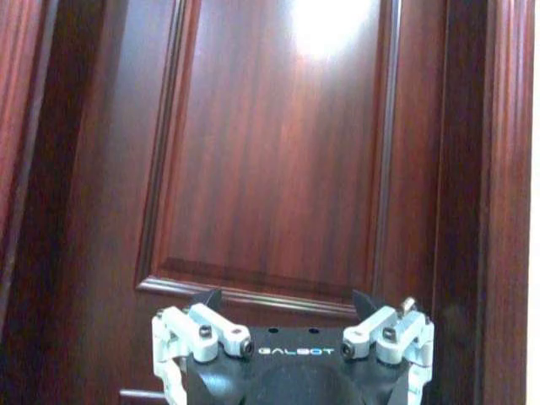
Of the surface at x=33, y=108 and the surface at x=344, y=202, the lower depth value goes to the surface at x=33, y=108.
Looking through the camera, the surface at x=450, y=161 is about 53.3 cm away.
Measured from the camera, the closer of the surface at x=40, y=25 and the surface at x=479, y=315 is the surface at x=40, y=25.
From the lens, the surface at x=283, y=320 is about 47.8 cm away.
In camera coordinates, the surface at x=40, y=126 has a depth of 34.8 cm.
